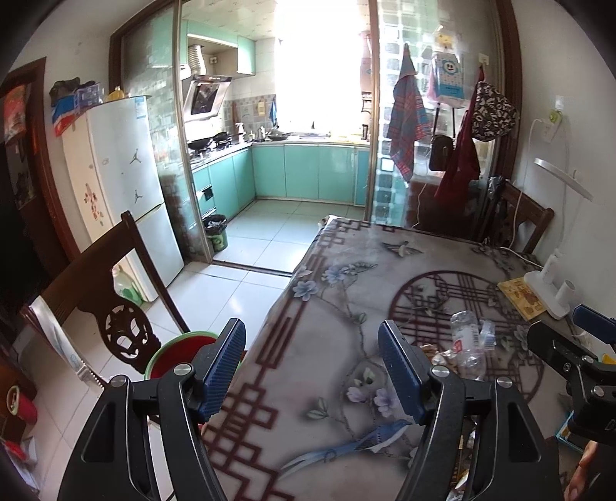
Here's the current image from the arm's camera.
How far back from the lens is the dark carved wooden chair at [112, 308]?
=> 1.5 feet.
Camera distance of pixel [190, 74]?
=> 5.4 feet.
For the log: distance between the dark carved wooden chair at [112, 308] and the white fridge at [119, 192]?
=> 3.5 feet.
Give me the depth of the white fridge at [119, 192].
=> 3.6 feet.
